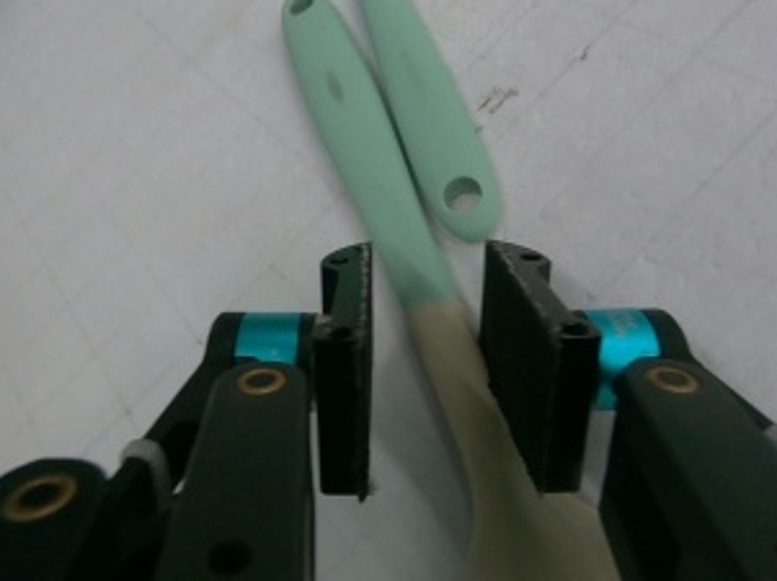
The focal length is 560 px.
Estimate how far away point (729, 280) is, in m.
0.096
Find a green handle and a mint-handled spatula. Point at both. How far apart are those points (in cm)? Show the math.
Green handle: pixel (445, 148), depth ≈ 12.4 cm
Mint-handled spatula: pixel (538, 535), depth ≈ 8.1 cm
Difference across the image ≈ 6.6 cm
Depth difference = 12.4 - 8.1 = 4.3 cm
Total distance = sqrt(difference across the image^2 + depth difference^2) = sqrt(6.6^2 + 4.3^2) = 7.9 cm
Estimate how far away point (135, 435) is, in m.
0.125
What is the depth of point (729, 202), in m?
0.101
